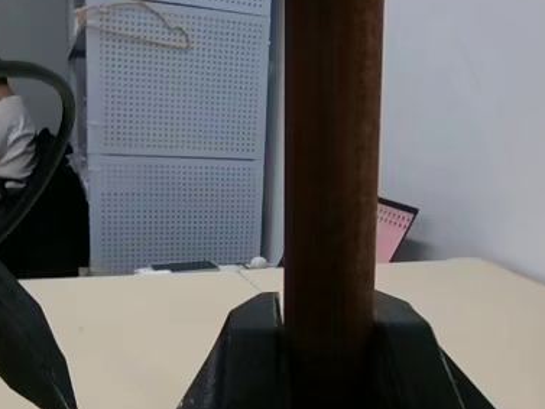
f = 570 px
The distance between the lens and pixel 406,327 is 0.074 m.
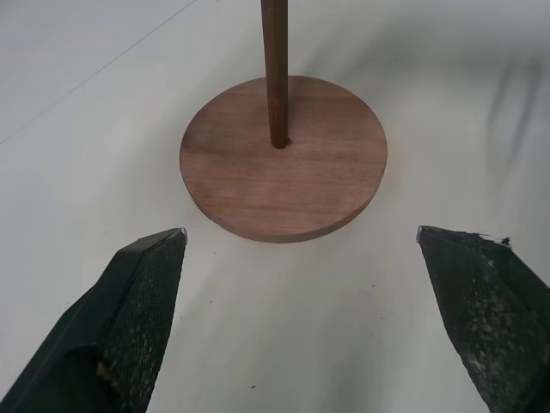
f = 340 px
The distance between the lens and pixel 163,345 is 0.082 m.
